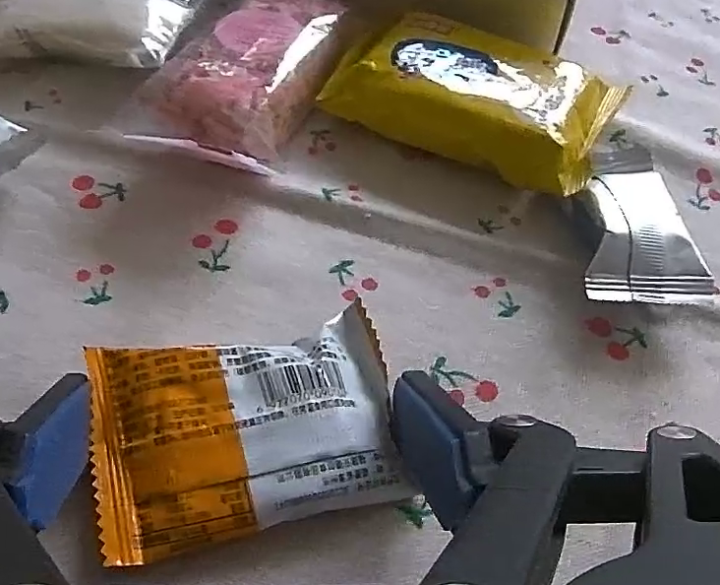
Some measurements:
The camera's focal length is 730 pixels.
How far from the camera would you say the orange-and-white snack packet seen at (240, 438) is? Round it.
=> The camera is 13 cm from the orange-and-white snack packet seen at (240, 438).
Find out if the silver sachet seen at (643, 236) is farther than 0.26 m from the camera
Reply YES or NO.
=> NO
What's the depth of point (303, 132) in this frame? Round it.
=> It's roughly 23 cm from the lens.
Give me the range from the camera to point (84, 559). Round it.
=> I'd estimate 12 cm.
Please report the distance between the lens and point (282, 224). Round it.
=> It's roughly 20 cm from the lens.
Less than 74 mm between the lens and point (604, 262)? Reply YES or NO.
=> NO
